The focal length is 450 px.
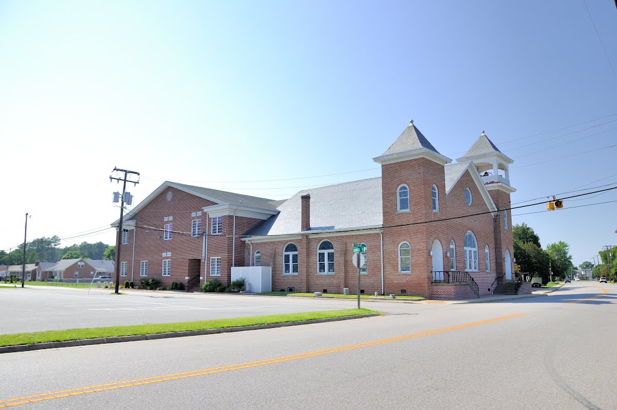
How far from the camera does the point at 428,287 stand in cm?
2964

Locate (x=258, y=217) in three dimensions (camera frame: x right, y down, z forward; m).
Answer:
(-4.86, 1.21, 44.41)

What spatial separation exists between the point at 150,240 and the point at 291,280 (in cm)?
2015

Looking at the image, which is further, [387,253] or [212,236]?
[212,236]

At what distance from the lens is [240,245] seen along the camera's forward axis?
4225 centimetres

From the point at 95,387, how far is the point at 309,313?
11.4 metres

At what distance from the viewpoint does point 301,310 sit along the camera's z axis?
66.0 ft

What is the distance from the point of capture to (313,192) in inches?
1740

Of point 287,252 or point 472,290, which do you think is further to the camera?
point 287,252

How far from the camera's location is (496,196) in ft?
137

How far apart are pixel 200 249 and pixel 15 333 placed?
33.3m

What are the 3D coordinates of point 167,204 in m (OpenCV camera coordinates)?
(-15.14, -0.10, 48.69)

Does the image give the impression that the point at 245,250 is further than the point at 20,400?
Yes

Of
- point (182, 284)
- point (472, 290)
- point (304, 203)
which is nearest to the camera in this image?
point (472, 290)

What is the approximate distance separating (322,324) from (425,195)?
1781 cm

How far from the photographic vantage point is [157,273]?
4862 centimetres

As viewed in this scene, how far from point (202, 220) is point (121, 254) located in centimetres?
1637

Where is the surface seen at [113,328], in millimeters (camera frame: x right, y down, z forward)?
(-5173, 3286, 12062)

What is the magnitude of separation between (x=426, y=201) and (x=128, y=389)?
1059 inches

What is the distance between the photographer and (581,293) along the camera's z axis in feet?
129

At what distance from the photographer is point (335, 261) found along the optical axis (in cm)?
3512

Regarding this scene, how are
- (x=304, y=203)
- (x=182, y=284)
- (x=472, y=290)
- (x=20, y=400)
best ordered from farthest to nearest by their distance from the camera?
(x=182, y=284) > (x=304, y=203) > (x=472, y=290) > (x=20, y=400)

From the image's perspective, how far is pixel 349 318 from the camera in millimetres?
17125
